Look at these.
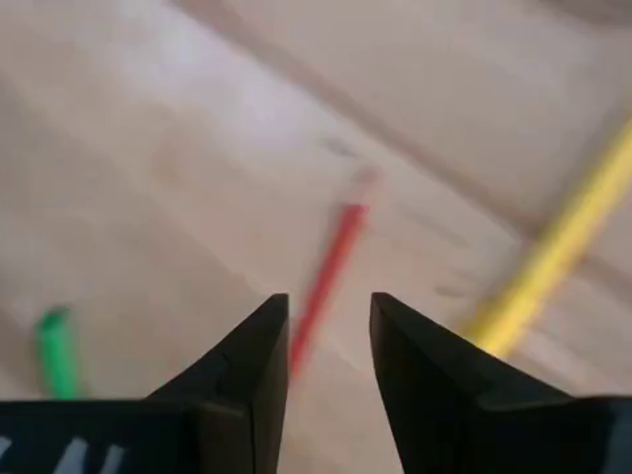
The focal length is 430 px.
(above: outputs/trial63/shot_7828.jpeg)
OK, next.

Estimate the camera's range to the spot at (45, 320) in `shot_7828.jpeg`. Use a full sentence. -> From where the picture was taken, the spot at (45, 320) in `shot_7828.jpeg` is about 26.1 cm away.
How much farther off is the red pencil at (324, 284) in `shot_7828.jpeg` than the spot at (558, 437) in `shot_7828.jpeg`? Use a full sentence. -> The red pencil at (324, 284) in `shot_7828.jpeg` is farther from the camera than the spot at (558, 437) in `shot_7828.jpeg` by 14.7 cm.
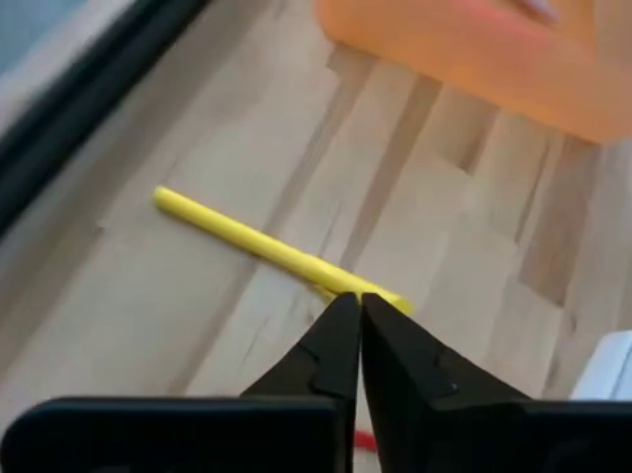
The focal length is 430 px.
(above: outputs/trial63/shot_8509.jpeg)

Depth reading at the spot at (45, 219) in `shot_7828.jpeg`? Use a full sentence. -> Along the camera's viewing axis, the spot at (45, 219) in `shot_7828.jpeg` is 24.9 cm out.
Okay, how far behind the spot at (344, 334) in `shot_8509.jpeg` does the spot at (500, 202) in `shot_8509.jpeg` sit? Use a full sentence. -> Seen from the camera, the spot at (500, 202) in `shot_8509.jpeg` lies further off than the spot at (344, 334) in `shot_8509.jpeg` by about 18.8 cm.
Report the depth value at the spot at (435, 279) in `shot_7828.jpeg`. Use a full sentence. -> The camera is separated from the spot at (435, 279) in `shot_7828.jpeg` by 17.3 cm.
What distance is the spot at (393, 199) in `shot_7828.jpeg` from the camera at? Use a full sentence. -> The camera depth at the spot at (393, 199) in `shot_7828.jpeg` is 17.4 cm.
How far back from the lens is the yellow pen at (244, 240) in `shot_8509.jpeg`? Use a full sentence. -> The camera is separated from the yellow pen at (244, 240) in `shot_8509.jpeg` by 20.4 cm.
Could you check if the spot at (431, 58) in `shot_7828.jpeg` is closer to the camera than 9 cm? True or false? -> false
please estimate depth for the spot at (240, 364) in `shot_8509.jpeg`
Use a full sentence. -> The photo places the spot at (240, 364) in `shot_8509.jpeg` at a depth of 19.2 cm.
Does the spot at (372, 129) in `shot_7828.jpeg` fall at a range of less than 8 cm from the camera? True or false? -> false
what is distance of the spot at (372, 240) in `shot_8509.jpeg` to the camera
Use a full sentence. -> The range from the camera to the spot at (372, 240) in `shot_8509.jpeg` is 23.1 cm.
